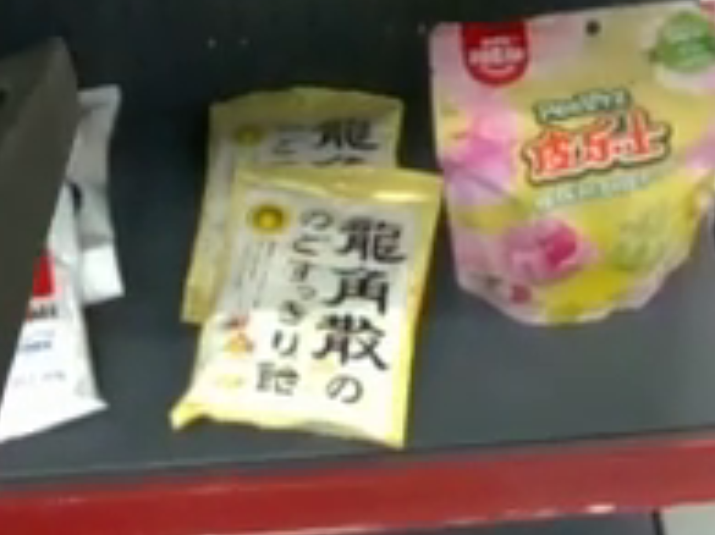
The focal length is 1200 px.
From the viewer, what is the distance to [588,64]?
63.7cm

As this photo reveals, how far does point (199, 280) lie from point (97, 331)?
0.07 metres

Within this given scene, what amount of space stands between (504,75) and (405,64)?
246 mm

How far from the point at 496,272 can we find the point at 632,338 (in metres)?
0.10

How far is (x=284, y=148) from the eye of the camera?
0.83 m

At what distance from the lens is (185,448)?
0.72m

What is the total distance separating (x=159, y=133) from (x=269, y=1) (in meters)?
0.13

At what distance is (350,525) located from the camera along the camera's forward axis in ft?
2.38

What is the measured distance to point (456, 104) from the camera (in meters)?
0.65

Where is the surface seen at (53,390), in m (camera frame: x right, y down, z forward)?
(-0.175, 0.069, 0.735)

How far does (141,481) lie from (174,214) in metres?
0.20

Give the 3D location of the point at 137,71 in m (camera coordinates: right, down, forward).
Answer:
(-0.157, -0.142, 0.878)

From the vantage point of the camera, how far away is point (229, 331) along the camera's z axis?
0.74 m

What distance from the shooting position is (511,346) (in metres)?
0.76

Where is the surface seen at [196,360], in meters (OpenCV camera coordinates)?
(-0.094, 0.053, 0.741)

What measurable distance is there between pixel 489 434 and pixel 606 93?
0.686 ft

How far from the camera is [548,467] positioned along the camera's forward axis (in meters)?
0.72

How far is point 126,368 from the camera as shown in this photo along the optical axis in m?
0.76
